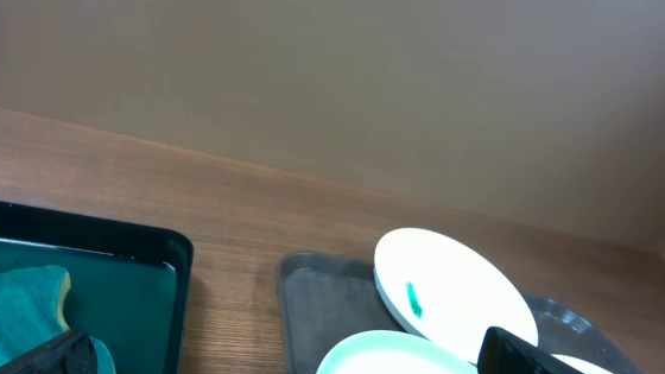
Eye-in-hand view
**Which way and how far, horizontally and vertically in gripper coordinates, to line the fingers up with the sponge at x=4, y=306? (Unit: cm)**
17.4 left and 8.4 down

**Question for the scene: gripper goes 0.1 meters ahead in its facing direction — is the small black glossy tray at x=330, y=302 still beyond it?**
yes

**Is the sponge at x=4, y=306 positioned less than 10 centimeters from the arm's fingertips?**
no

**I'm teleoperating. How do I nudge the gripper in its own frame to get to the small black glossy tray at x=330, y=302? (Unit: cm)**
4.3 right, 17.6 down and 23.4 forward

